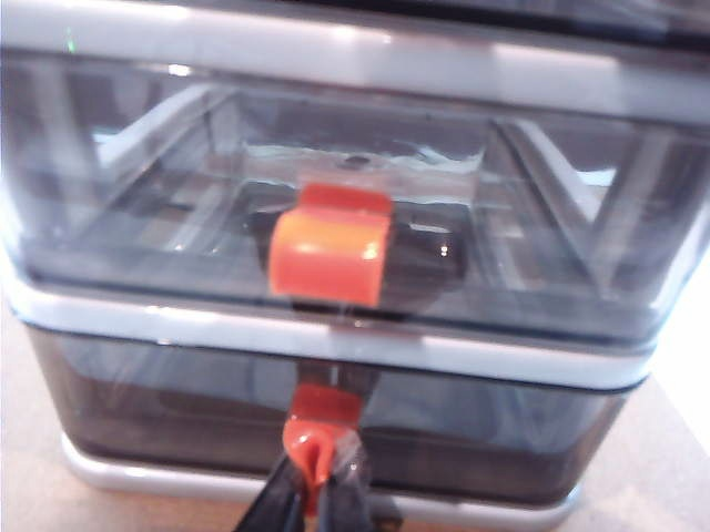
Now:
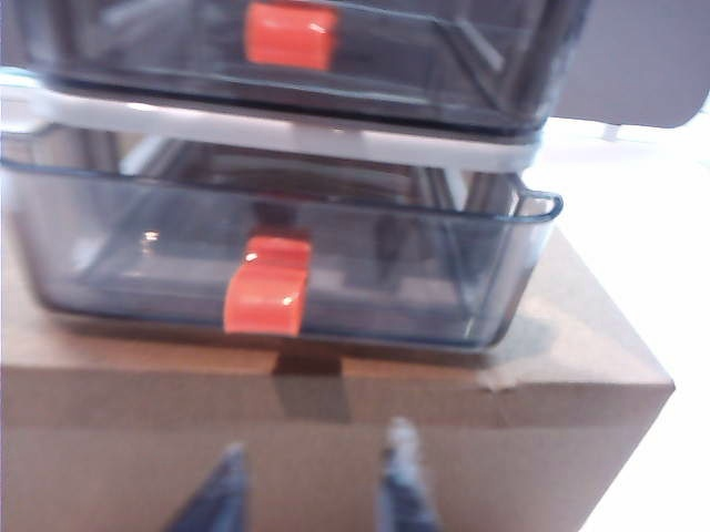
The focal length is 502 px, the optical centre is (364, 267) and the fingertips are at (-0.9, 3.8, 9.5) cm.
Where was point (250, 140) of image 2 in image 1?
[275, 345]
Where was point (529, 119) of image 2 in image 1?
[640, 322]
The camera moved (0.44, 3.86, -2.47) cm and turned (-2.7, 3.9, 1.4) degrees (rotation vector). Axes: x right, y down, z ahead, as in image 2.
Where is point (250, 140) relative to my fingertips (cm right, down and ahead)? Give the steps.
Same point in image 1: (275, 345)
Lens distortion: small
Without the rotation = (275, 345) rotated by (2.7, -3.9, -1.4) degrees = (242, 324)
Shift in y = 324 - 140 = 184 px
Pixels from centre = 324 - 267 = 57 px
Depth = (focal length * move down - pixels from centre * move ahead) / shift = (502 * 3.86 - 57 * (-2.47)) / 184 = (1937.72 - (-140.79)) / 184 = 2078.51 / 184 = 11.3 cm
Right of the camera = (x - centre x) * depth / focal length = (250 - 364) * 11.3 / 502 = -2.6 cm
Down from the camera = (y - centre y) * depth / focal length = (140 - 267) * 11.3 / 502 = -2.9 cm
Offset = (right, down, depth) - fingertips = (-2.6, -2.9, 11.3) - (-0.9, 3.8, 9.5) = (-1.7, -6.7, 1.8) cm
Would closing now pinch that exact spot? no
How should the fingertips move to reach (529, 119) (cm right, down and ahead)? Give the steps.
Same point in image 1: (640, 322)
Lens distortion: small
Without the rotation = (640, 322) rotated by (2.7, -3.9, -1.4) degrees = (597, 291)
Shift in y = 291 - 119 = 172 px
Pixels from centre = 291 - 267 = 24 px
Depth = (focal length * move down - pixels from centre * move ahead) / shift = (502 * 3.86 - 24 * (-2.47)) / 172 = (1937.72 - (-59.28)) / 172 = 1997 / 172 = 11.6 cm
Right of the camera = (x - centre x) * depth / focal length = (529 - 364) * 11.6 / 502 = 3.8 cm
Down from the camera = (y - centre y) * depth / focal length = (119 - 267) * 11.6 / 502 = -3.4 cm
Offset = (right, down, depth) - fingertips = (3.8, -3.4, 11.6) - (-0.9, 3.8, 9.5) = (4.7, -7.2, 2.1) cm
Would closing now pinch that exact spot? no
